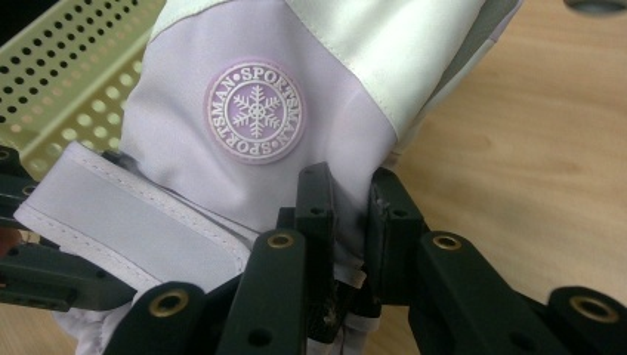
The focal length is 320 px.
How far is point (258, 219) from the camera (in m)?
0.096
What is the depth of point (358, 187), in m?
0.095
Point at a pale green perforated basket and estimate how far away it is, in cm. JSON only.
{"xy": [79, 39], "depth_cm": 24.8}
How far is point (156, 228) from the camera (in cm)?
9.4
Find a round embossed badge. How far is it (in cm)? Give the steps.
Position in the image: (255, 120)
Edge pixels: (219, 77), (291, 148)
Apparent size = √((291 - 219)² + (148 - 77)²) = 101 px
Physical size ≈ 2.8 cm
Distance from the camera = focal length × physical size / apparent size = 320 × 2.8 / 101 = 8.9 cm
